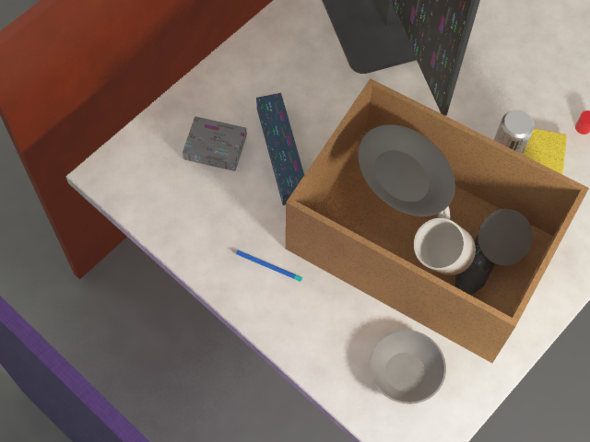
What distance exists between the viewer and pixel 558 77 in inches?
71.54

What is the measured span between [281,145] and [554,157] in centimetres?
46.5

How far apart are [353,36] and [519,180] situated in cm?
44.1

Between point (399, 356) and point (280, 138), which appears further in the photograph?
point (280, 138)

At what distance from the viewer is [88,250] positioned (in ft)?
7.394

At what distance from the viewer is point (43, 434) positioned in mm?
2164

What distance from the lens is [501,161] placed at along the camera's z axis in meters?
1.580

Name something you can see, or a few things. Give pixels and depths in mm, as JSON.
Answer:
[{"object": "box", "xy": [215, 144], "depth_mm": 1715}]

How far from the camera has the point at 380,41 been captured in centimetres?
183.3

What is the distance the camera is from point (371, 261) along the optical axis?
1.514 m

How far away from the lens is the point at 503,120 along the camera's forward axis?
1.620 meters

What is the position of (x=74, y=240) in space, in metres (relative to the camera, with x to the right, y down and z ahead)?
(-0.476, 0.043, 2.172)

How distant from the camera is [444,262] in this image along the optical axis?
5.267 feet

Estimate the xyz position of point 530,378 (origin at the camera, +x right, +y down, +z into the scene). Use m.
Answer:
(0.523, 0.351, 2.237)

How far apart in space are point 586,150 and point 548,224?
18.5 cm

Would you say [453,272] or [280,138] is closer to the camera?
[453,272]

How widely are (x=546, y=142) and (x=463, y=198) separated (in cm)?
17.7

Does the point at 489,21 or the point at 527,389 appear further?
the point at 527,389
